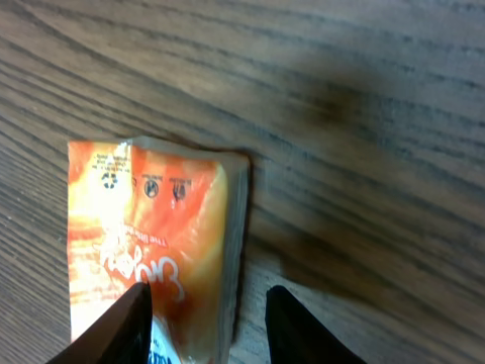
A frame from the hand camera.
Relative to the gripper's fingertips, the snack bag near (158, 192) is positioned 0.6 in to the left, 1.1 in up and 0.6 in forward.
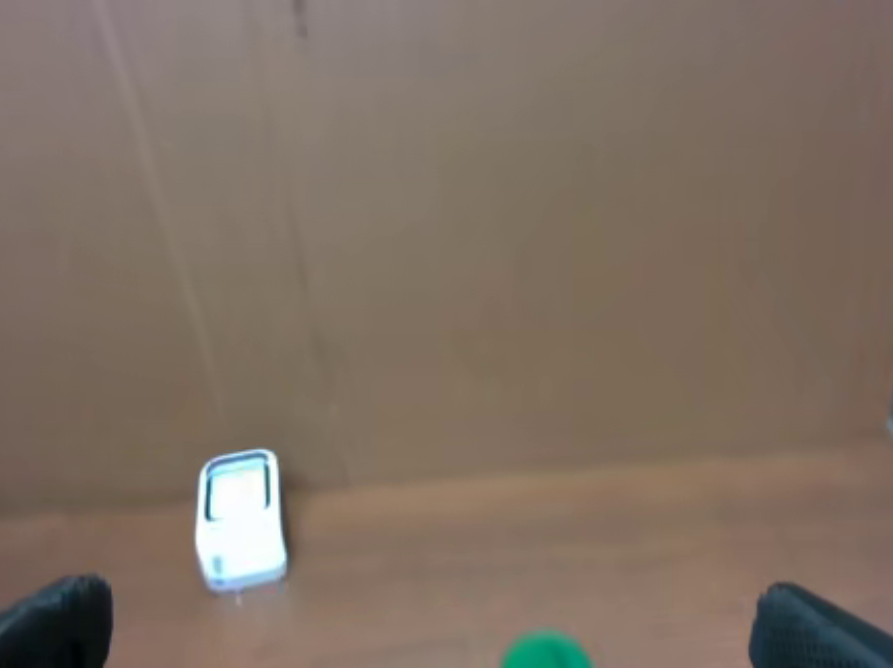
Relative to the gripper's fingertips, the green-lidded jar is positioned 3.0 in to the right, 12.7 in down and 10.9 in forward.
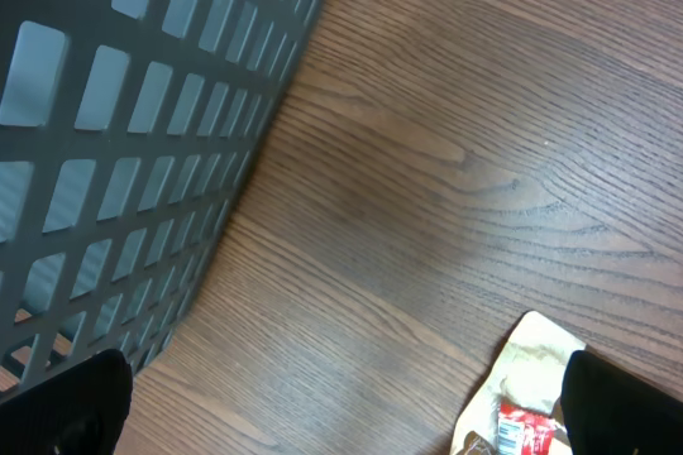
Relative to the gripper's fingertips, the red stick packet is positioned 5.3 in to the right, 7.3 in down and 5.1 in forward.
